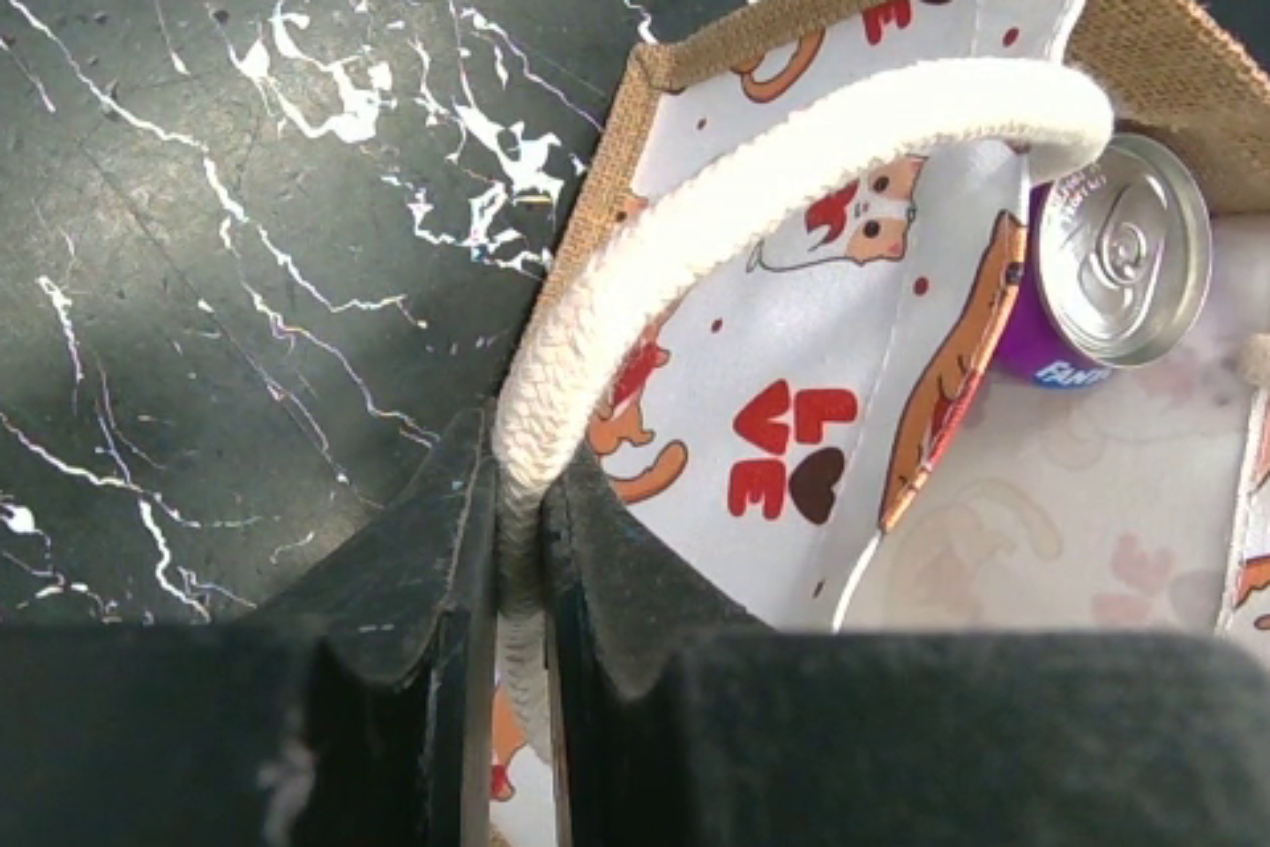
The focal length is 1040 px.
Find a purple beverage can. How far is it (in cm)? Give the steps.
Pixel: (1115, 289)
Opposite edges: (1086, 385), (1145, 138)
Size in pixels = sqrt((1145 - 1086)^2 + (385 - 138)^2) = 254 px
Actual size ≈ 5.8 cm
Distance from the camera = focal length * actual size / size in pixels = 1040 * 5.8 / 254 = 23.7 cm
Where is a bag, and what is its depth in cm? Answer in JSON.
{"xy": [773, 311], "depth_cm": 22.1}
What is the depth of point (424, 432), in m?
0.29
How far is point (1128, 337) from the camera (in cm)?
23.5
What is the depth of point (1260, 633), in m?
0.22
